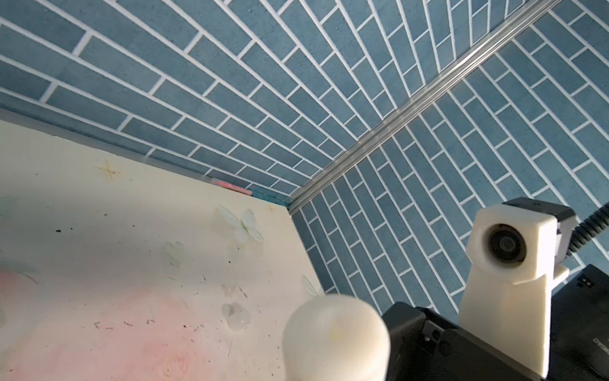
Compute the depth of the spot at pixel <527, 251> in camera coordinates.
The spot at pixel <527, 251> sits about 0.131 meters away.
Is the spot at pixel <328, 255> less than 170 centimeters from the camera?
yes
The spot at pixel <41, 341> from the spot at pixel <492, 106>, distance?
The distance is about 0.833 meters.
